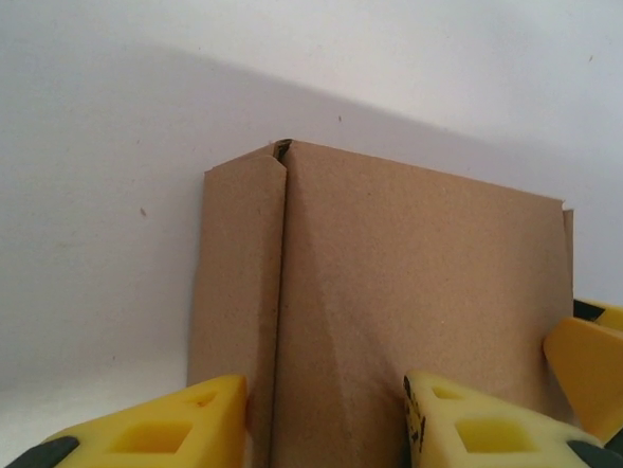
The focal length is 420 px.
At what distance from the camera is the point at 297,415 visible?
0.285 feet

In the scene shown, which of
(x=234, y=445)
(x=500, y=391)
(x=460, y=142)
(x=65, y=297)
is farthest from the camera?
(x=460, y=142)

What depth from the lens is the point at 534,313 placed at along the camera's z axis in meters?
0.151

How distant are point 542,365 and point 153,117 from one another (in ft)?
0.526

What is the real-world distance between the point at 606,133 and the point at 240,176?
0.303 meters

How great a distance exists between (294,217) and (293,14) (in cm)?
8.9

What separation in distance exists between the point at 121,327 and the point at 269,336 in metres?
0.049

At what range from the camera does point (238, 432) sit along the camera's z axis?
84 millimetres

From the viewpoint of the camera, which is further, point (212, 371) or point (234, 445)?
point (212, 371)

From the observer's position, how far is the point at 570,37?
10.19 inches

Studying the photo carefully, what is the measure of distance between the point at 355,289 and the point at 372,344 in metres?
0.013

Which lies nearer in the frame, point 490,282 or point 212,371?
point 212,371

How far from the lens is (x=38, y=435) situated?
104mm

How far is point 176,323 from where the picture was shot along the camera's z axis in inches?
4.84

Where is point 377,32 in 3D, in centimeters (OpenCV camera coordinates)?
(2.6, -8.0, 16.6)

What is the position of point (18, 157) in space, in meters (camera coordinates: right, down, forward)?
(-0.071, -0.019, 0.101)

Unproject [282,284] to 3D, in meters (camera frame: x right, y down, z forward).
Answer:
(-0.006, 0.011, 0.093)

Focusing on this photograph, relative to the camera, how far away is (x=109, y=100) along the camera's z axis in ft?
0.367

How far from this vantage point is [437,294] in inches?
4.51

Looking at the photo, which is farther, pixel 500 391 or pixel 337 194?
pixel 500 391

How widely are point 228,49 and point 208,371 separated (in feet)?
0.317

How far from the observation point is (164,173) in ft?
0.395

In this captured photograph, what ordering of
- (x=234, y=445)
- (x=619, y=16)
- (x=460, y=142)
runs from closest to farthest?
(x=234, y=445), (x=460, y=142), (x=619, y=16)
